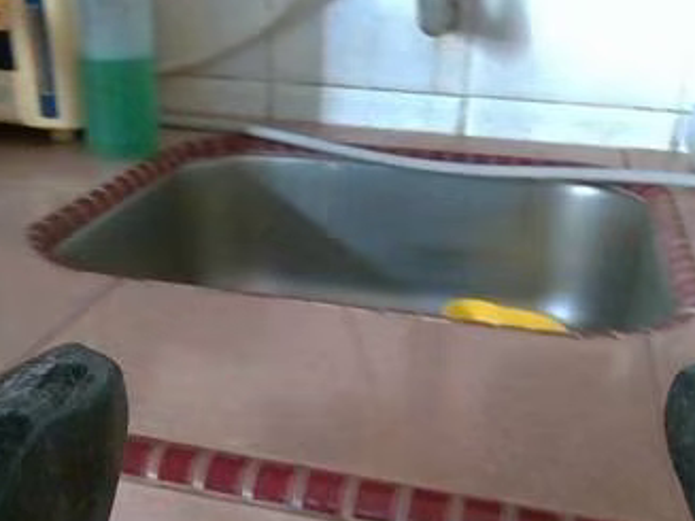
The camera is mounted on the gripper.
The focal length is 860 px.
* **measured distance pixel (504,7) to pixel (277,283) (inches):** 12.5
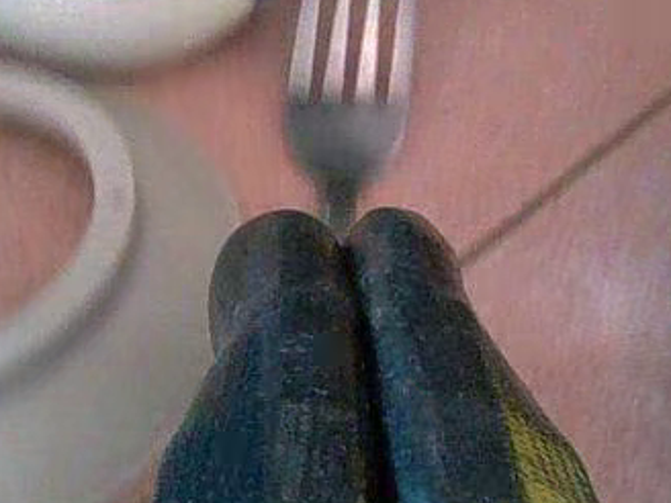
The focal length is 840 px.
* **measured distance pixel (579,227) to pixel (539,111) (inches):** 1.2
